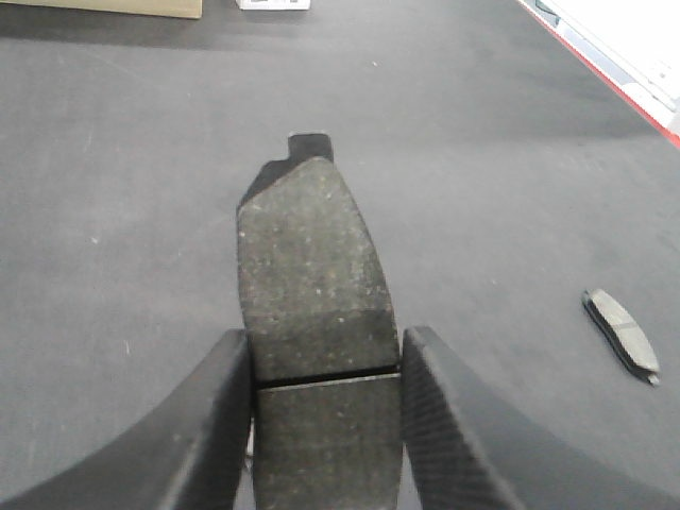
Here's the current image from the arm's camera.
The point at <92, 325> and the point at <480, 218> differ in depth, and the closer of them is the point at <92, 325>.
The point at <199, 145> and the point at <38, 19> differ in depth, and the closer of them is the point at <199, 145>.
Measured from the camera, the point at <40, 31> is 844 millimetres away.
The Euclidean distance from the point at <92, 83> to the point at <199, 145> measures 208 millimetres.
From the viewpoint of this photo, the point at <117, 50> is 837 millimetres away.
